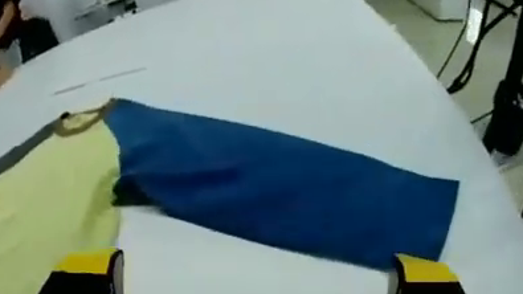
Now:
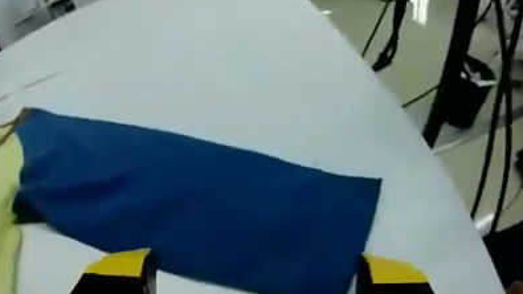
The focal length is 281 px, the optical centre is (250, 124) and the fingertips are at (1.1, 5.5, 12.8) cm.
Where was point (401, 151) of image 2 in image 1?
[471, 161]
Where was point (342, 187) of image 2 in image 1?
[429, 186]
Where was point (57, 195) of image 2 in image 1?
[166, 180]
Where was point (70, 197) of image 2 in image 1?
[183, 183]
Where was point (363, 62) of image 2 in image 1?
[438, 84]
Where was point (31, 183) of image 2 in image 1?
[134, 168]
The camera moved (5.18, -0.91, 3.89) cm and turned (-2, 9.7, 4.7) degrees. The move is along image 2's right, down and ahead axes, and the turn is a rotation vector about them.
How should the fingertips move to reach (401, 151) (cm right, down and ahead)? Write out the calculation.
In image 1: (471, 161)
Lens distortion: too large to triangulate
Estimated depth ≈ 18.4 cm
Right of the camera ≈ 11.0 cm
Down from the camera ≈ 2.0 cm
From the fingertips = (right, down, depth) - fingertips = (11.0, 2.0, 18.4) - (1.1, 5.5, 12.8) = (9.9, -3.5, 5.6) cm
Between the fingers? no
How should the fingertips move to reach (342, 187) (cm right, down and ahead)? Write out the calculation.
In image 1: (429, 186)
Lens distortion: too large to triangulate
Estimated depth ≈ 17.3 cm
Right of the camera ≈ 5.9 cm
Down from the camera ≈ 4.1 cm
From the fingertips = (right, down, depth) - fingertips = (5.9, 4.1, 17.3) - (1.1, 5.5, 12.8) = (4.8, -1.4, 4.5) cm
Between the fingers? no
